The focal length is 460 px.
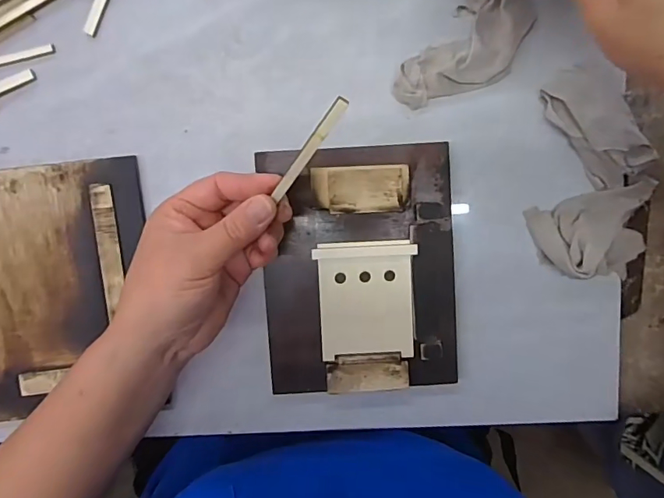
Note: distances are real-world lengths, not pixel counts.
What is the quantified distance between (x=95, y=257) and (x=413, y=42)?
293 millimetres

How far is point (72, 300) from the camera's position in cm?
36.8

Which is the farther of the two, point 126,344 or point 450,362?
point 450,362

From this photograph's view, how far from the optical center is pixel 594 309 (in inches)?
14.41

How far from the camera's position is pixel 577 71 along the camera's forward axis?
13.36 inches

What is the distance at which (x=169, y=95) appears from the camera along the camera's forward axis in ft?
1.15

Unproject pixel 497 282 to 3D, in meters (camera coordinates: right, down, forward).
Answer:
(0.135, 0.027, 0.372)

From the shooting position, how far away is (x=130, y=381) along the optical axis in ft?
0.91

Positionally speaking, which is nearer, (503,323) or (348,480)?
(348,480)

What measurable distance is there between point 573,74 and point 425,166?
12.8 centimetres

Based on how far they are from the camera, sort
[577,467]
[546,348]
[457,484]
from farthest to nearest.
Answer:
[577,467]
[546,348]
[457,484]

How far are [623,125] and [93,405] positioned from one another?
406 millimetres

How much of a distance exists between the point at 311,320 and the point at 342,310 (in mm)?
25

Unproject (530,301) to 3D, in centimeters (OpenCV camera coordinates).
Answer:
(16.2, 4.3, 37.2)

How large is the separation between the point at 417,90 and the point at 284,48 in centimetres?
10.5

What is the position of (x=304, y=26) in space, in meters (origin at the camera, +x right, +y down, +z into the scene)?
(-0.020, -0.168, 0.349)

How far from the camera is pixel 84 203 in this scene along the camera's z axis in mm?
357

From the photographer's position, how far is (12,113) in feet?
1.17

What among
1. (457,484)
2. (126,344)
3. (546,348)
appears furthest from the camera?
(546,348)

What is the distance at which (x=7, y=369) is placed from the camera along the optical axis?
372 millimetres

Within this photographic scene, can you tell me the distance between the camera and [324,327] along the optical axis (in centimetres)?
35.8

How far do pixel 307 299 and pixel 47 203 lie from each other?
8.35 inches
